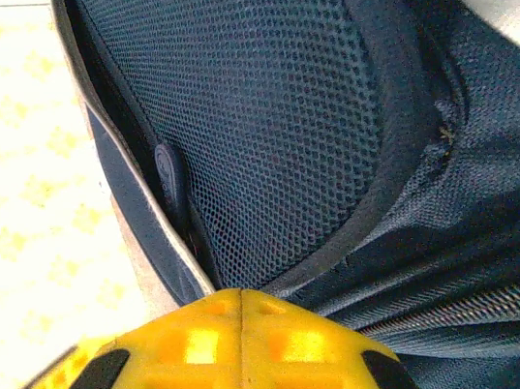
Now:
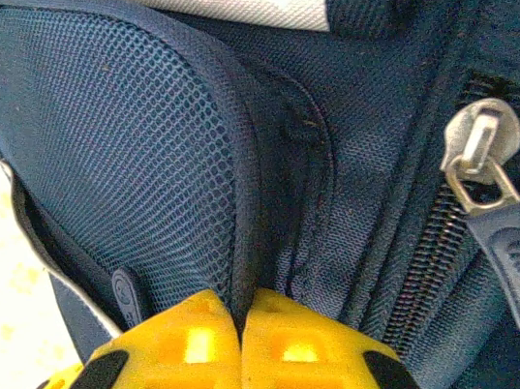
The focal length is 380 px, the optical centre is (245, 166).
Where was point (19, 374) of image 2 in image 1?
[83, 308]
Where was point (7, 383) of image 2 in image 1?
[72, 315]
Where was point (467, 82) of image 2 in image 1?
out of view
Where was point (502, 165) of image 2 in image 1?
out of view
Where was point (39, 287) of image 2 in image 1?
[101, 227]
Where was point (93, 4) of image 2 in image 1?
out of view
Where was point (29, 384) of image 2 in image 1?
[92, 318]
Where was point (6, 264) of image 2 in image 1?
[70, 203]
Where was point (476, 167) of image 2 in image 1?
out of view
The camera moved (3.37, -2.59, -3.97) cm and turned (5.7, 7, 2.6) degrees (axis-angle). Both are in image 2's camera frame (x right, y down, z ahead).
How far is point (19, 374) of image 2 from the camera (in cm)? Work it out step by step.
Match in image 1: (83, 308)
Lens distortion: small
Without the rotation = (83, 308) rotated by (-5.7, -7, -2.6) degrees = (24, 373)
Disparity in x = 24 - 19 = 5 px, too small to triangulate
Estimated depth ~ 61.3 cm
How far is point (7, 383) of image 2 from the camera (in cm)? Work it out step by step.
Match in image 1: (72, 315)
Lens distortion: small
Without the rotation = (72, 315) rotated by (-5.7, -7, -2.6) degrees = (11, 383)
Disparity in x = 11 - 7 = 4 px, too small to triangulate
Estimated depth ~ 60.1 cm
